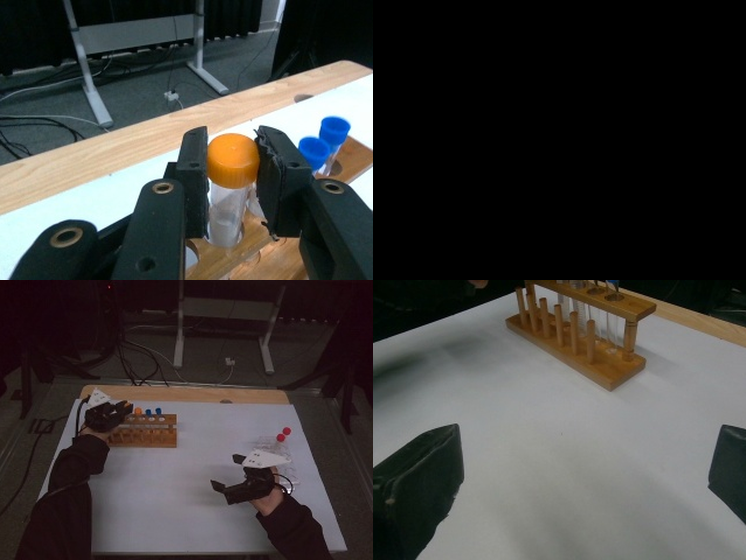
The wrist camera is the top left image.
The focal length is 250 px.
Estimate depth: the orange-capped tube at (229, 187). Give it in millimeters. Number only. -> 89
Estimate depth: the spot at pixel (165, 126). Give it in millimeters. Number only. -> 377
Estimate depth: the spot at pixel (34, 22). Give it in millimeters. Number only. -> 1690
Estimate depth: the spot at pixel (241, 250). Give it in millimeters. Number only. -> 125
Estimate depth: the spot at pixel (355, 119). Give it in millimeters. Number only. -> 357
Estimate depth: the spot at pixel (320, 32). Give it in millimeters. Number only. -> 1296
